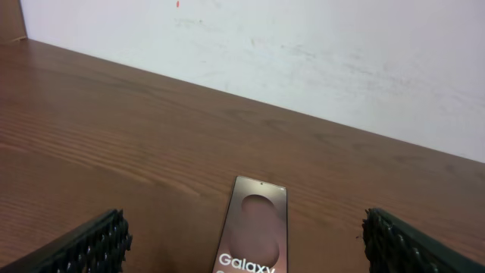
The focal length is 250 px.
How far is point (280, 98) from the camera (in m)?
0.614
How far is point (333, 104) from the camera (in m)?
0.613
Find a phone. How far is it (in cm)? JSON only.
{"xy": [253, 243], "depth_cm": 27.1}
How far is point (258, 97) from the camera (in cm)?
61.8
